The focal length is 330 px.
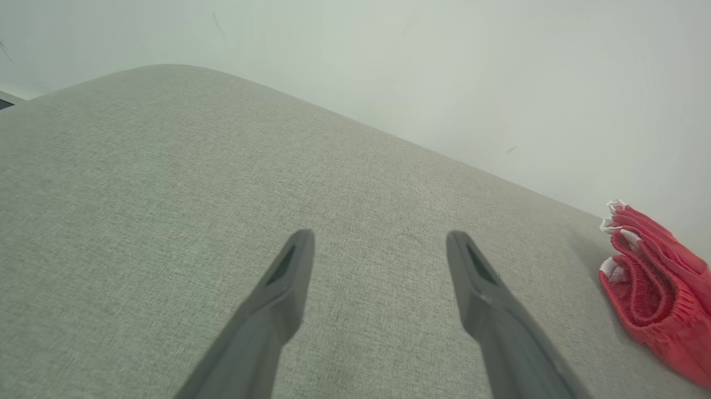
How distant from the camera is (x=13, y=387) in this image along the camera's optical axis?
0.423ft

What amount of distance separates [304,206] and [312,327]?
0.106m

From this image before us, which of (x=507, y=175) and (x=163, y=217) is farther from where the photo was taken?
(x=507, y=175)

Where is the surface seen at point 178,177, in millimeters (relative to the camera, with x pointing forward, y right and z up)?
(251, -133, 16)

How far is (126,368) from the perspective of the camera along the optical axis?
0.147m

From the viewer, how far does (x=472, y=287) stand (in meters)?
0.079

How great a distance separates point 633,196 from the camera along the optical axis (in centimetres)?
64.3

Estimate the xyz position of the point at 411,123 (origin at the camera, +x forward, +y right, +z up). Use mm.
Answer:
(645, 108, 147)

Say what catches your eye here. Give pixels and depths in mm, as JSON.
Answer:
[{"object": "garment", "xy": [680, 305], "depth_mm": 222}]

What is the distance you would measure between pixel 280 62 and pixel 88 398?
59.9 centimetres

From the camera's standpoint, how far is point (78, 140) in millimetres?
258

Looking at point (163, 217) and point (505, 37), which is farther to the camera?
point (505, 37)

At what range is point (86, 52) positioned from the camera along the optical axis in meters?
0.665

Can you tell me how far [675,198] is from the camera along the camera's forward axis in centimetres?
63.2

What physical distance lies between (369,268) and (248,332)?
0.165 metres

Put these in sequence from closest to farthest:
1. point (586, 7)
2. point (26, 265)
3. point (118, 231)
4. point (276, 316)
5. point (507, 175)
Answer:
point (276, 316)
point (26, 265)
point (118, 231)
point (586, 7)
point (507, 175)

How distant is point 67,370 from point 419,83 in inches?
23.82

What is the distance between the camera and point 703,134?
0.568 m
